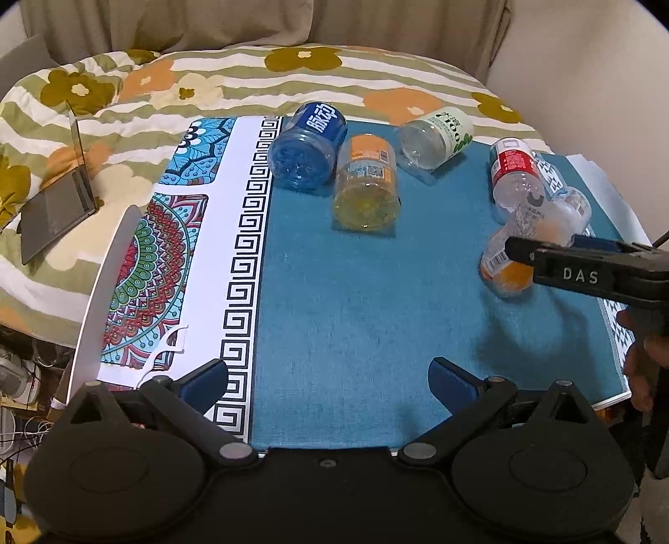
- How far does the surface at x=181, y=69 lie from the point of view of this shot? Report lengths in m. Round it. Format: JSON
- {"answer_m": 0.79}
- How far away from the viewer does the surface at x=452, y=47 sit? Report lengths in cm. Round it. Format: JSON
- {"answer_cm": 107}
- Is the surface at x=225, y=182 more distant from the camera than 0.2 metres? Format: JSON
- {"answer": true}
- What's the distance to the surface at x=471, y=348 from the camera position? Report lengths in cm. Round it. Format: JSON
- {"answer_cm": 23}
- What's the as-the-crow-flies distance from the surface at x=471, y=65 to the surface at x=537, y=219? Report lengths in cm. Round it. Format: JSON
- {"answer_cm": 145}
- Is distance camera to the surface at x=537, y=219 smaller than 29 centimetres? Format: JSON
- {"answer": true}
